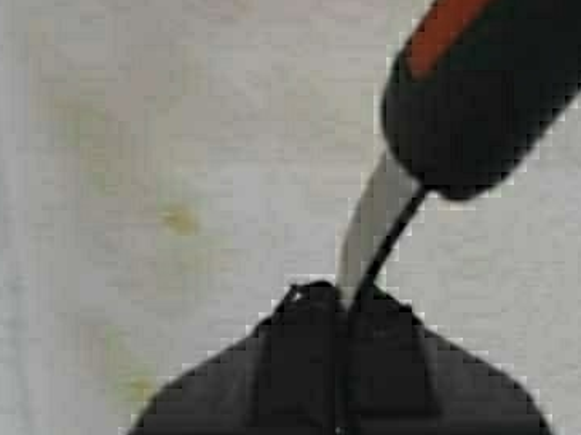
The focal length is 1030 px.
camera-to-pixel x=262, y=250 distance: 12.3 in.
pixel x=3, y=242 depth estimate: 12.7 in.
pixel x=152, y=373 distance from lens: 13.0 in.
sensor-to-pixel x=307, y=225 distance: 12.0 in.
